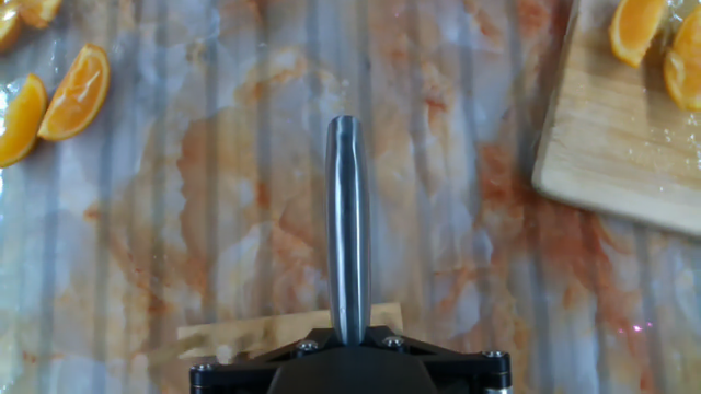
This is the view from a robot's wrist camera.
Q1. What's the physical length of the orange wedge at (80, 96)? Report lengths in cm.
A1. 7 centimetres end to end.

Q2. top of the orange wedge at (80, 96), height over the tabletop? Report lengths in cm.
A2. Its top is 3 centimetres up.

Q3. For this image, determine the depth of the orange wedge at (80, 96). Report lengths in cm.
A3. 36 centimetres, roughly.

